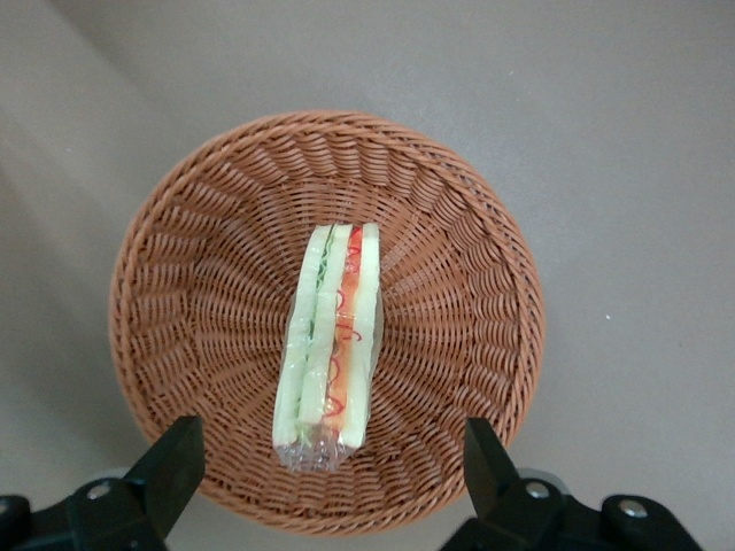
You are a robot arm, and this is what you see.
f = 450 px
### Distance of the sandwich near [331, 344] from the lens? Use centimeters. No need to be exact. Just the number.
25

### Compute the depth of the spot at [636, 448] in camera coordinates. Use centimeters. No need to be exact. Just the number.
35

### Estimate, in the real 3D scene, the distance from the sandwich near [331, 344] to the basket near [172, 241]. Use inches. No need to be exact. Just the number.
6

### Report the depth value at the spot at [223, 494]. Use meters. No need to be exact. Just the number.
0.32

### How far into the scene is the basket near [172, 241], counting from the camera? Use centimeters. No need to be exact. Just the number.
31

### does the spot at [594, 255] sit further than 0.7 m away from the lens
No.

